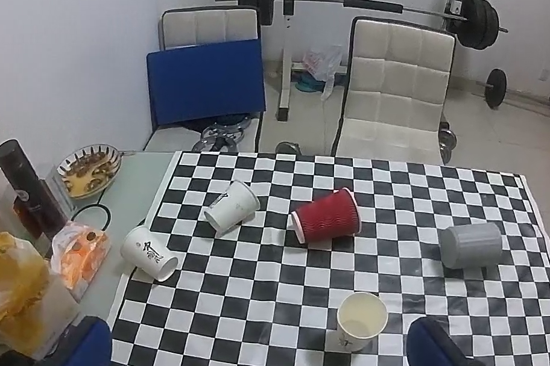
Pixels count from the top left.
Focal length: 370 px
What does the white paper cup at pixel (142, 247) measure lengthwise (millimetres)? Around 106 millimetres long.
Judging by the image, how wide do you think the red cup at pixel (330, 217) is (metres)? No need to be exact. Looks like 0.07 metres.
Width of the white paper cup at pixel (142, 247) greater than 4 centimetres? yes
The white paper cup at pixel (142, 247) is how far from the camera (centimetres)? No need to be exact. It's roughly 63 centimetres from the lens.
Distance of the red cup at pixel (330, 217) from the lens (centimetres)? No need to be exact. Around 65 centimetres.
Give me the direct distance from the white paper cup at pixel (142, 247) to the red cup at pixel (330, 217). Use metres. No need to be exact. About 0.34 metres.
